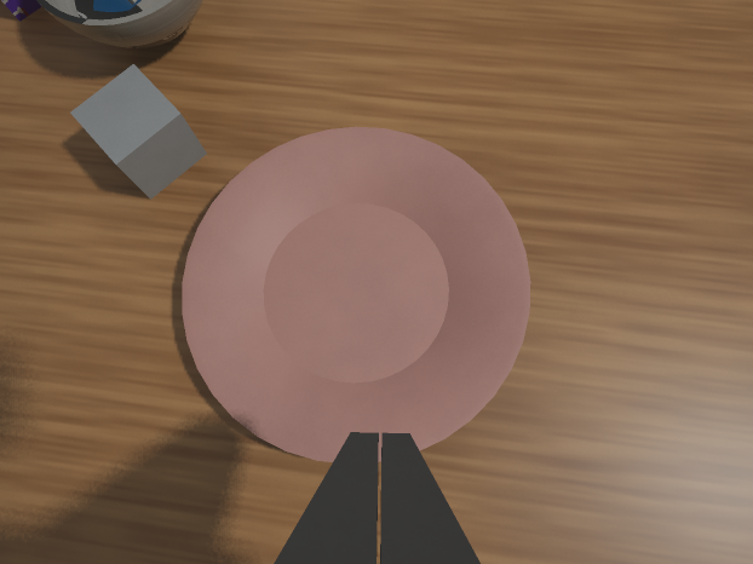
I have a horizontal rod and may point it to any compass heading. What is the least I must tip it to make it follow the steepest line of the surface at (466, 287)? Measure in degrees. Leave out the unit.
29
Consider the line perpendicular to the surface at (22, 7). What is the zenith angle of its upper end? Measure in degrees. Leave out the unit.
90
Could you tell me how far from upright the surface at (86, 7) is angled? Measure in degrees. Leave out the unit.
35
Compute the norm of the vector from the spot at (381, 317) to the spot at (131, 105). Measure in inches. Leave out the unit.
5
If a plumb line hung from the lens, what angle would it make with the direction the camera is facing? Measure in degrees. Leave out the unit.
16
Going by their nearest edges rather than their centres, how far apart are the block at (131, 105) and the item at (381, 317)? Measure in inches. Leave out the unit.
1
